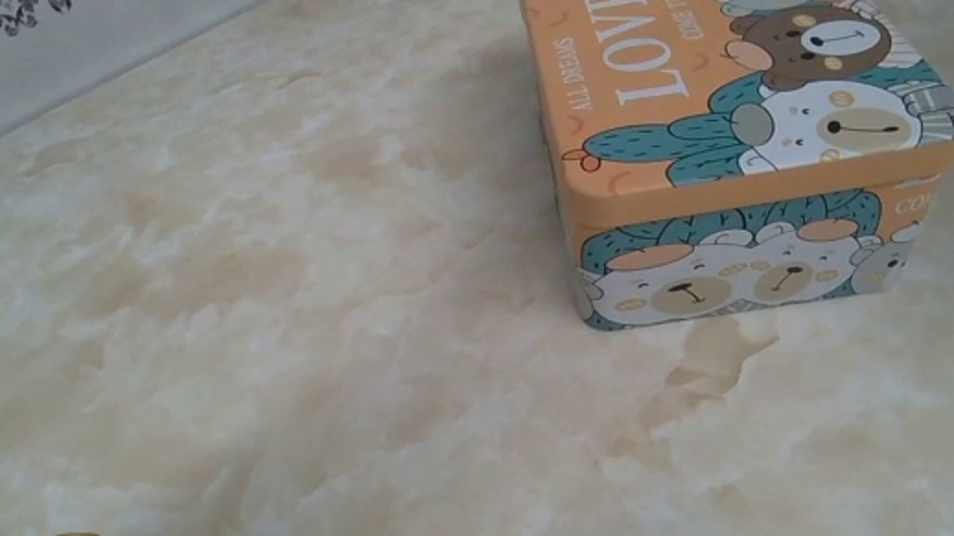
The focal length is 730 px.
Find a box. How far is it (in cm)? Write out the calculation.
Location: (752, 137)
Endpoints: (549, 151), (944, 81)
Apparent size = √((944 - 549)² + (151 - 81)²) = 401 px
Real size ≈ 13.1 cm
Depth = focal length × real size / apparent size = 730 × 13.1 / 401 = 23.8 cm
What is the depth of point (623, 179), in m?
0.232
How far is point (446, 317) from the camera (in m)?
0.304
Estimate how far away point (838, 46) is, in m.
0.257
